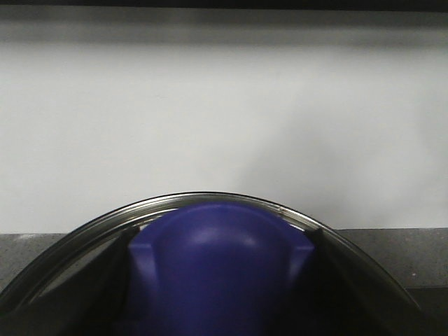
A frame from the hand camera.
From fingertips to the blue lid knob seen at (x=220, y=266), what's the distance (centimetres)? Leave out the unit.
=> 0.8
